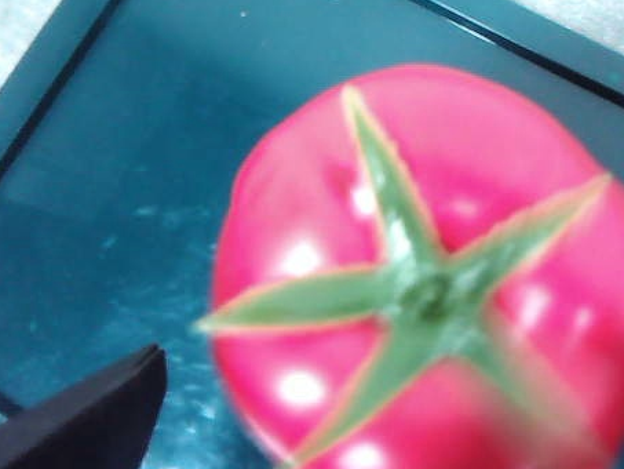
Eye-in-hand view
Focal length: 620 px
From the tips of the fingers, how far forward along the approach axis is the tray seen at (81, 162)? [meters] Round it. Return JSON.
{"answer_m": 0.05}
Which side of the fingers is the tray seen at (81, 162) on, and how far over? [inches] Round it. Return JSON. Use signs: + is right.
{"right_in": -3}
